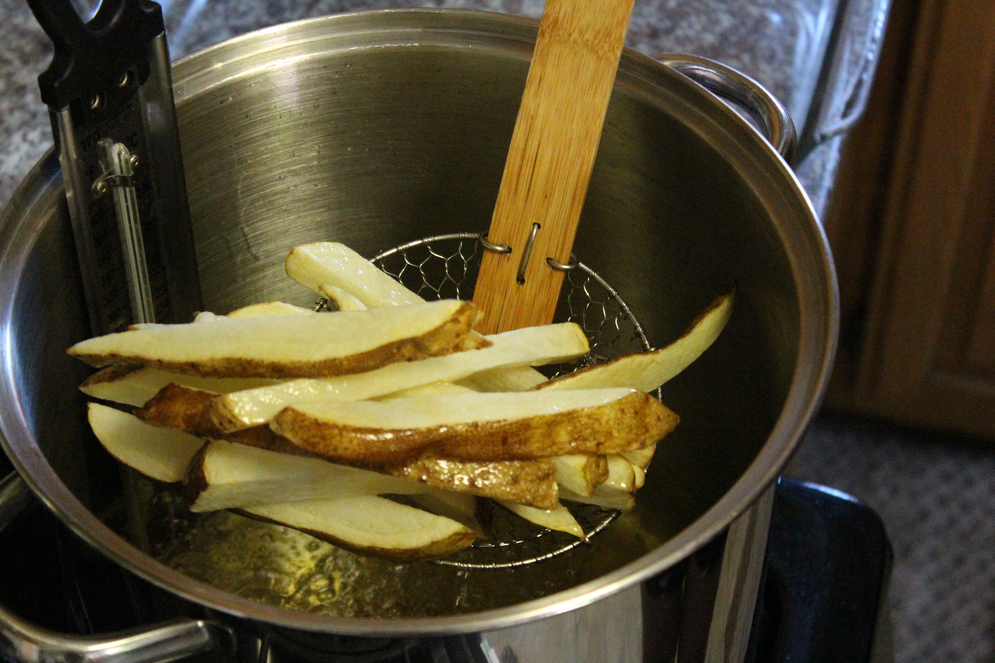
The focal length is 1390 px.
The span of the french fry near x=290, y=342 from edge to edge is 0.7 in.
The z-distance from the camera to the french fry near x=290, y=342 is 15.3 in.
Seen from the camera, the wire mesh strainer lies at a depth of 20.9 in.
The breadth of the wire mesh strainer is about 5.0 in.
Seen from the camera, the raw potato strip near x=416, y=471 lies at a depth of 15.1 in.
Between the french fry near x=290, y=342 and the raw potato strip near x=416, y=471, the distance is 2.0 in.
